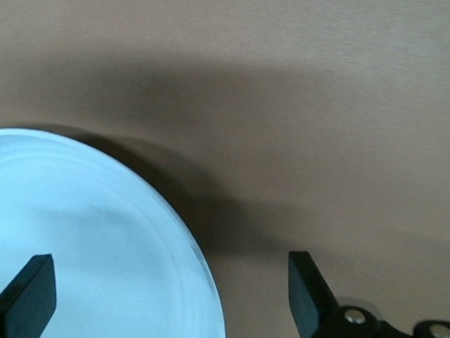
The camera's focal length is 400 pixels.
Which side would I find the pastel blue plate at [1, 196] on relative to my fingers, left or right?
Left
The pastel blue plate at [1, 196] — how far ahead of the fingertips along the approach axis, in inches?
2.4 inches
